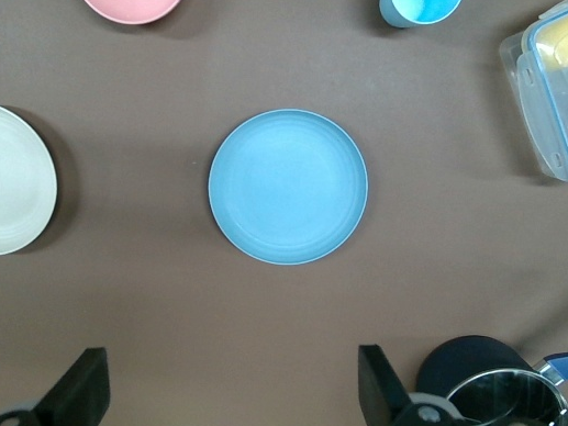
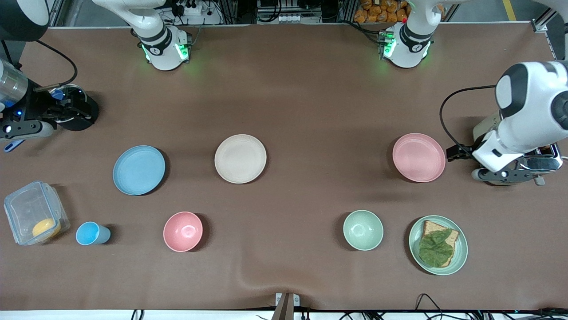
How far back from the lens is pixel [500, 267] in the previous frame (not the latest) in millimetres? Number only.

595

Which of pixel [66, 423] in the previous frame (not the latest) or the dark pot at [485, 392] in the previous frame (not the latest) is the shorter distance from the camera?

pixel [66, 423] in the previous frame (not the latest)

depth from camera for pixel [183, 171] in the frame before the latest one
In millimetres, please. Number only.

547

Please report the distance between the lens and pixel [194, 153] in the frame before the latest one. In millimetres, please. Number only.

542

